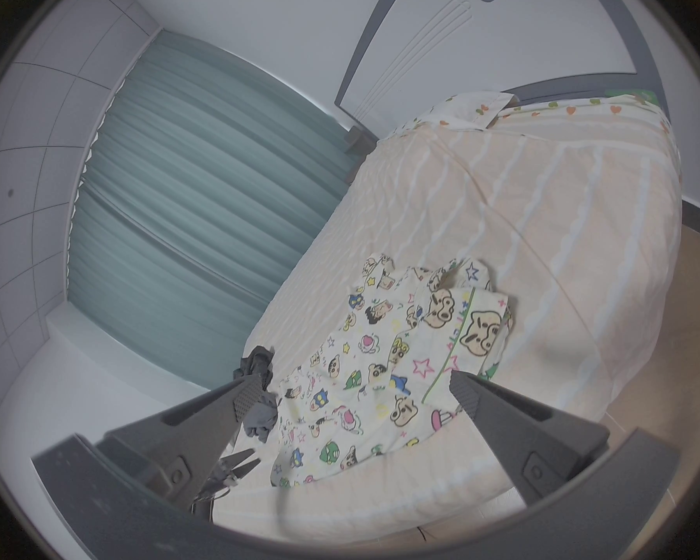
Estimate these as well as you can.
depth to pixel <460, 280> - 0.278 metres
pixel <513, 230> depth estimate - 0.230 metres
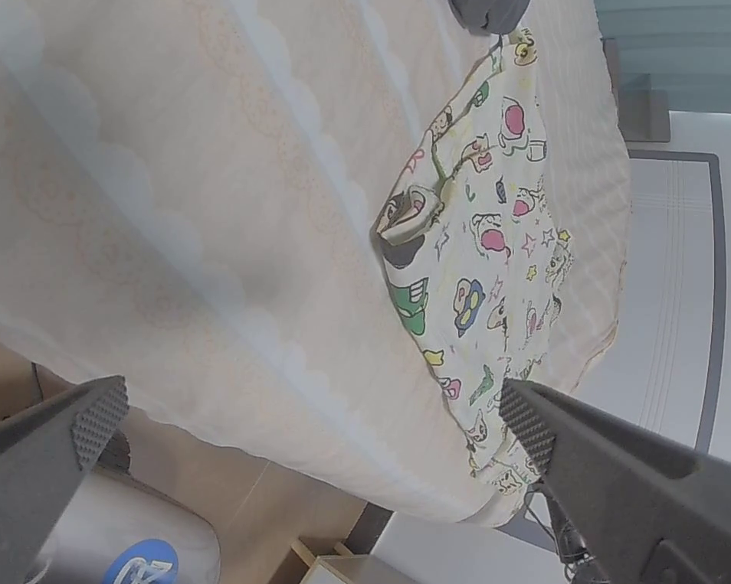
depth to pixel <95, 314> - 0.123 metres
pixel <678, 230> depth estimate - 1.252 metres
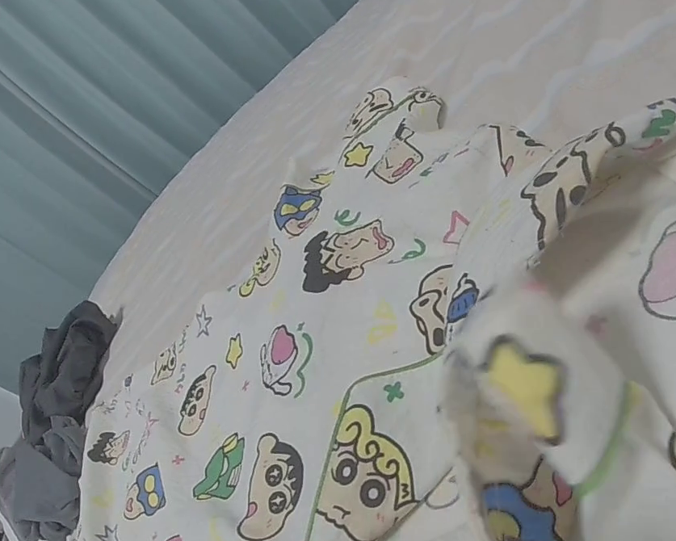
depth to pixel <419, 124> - 0.265 metres
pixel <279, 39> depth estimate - 1.474 metres
